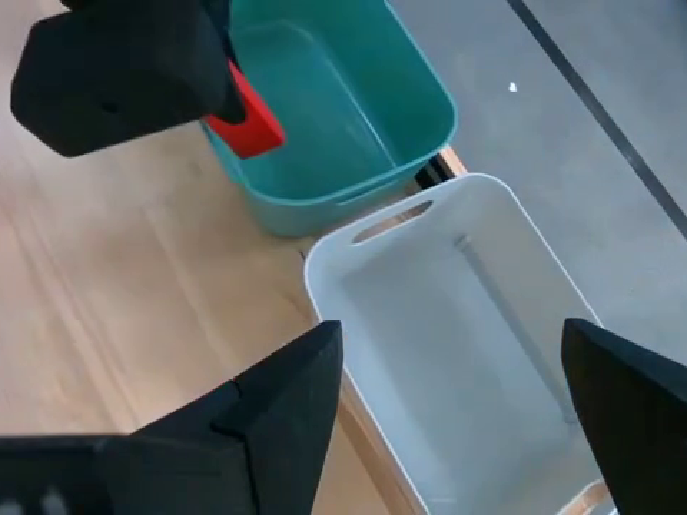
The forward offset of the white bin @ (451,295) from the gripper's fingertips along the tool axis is 21.9 cm.
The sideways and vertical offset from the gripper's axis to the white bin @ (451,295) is 1.7 cm to the right and 9.0 cm down.
